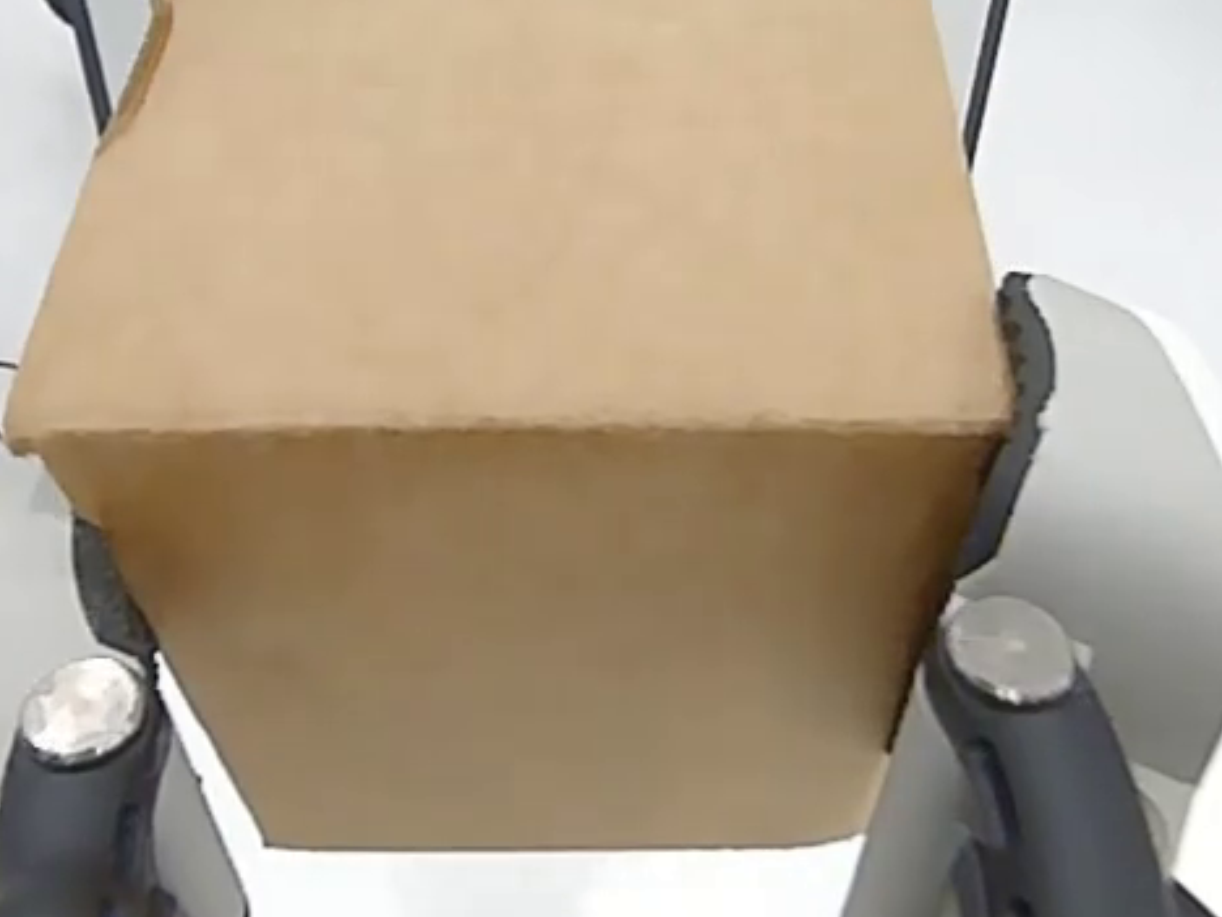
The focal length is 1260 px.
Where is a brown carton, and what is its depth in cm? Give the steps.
Location: (507, 351)
Edges: (25, 353), (1007, 365)
Span in the image = √((1007 - 25)² + (365 - 353)²) = 982 px
Actual span ≈ 7.8 cm
Distance = focal length × actual span / span in the image = 1260 × 7.8 / 982 = 10.0 cm
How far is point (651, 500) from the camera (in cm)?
10.2
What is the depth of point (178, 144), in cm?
11.3
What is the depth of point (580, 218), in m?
0.109
